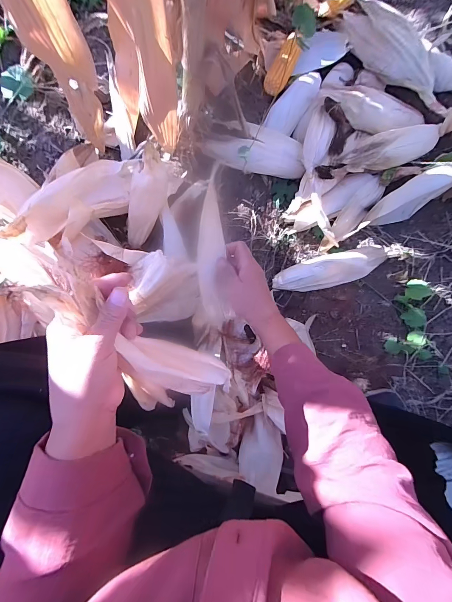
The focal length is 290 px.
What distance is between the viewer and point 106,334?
0.242 m

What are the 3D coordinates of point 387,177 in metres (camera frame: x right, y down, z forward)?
(0.346, -0.263, 0.622)

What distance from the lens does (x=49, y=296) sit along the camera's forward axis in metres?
0.225

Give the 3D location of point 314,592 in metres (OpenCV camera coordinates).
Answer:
(0.064, 0.212, 0.210)

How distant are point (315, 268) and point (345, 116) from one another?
31.9 cm

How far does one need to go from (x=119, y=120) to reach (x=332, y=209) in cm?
47.8

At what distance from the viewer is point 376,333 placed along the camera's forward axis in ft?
2.091

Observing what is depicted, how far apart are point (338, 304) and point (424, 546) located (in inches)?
18.44

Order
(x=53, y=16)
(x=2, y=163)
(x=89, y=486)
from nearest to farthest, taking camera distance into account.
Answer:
(x=89, y=486)
(x=53, y=16)
(x=2, y=163)

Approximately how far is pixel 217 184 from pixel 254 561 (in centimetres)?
61.3

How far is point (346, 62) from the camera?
2.118ft

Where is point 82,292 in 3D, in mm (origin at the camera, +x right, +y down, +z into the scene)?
(-121, -7, 243)

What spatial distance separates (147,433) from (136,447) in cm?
34.0

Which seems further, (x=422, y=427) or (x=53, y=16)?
(x=422, y=427)

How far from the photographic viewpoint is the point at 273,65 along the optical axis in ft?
2.025

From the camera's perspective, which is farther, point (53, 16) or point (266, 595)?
point (53, 16)

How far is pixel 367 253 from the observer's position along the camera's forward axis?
60.2cm

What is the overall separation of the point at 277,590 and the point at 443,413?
1.866 feet

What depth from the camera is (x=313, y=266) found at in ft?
2.052

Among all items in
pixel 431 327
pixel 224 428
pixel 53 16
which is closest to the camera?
pixel 53 16

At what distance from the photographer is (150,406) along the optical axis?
37.8 centimetres

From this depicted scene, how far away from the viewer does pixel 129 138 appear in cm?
59.1

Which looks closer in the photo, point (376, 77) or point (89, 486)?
point (89, 486)
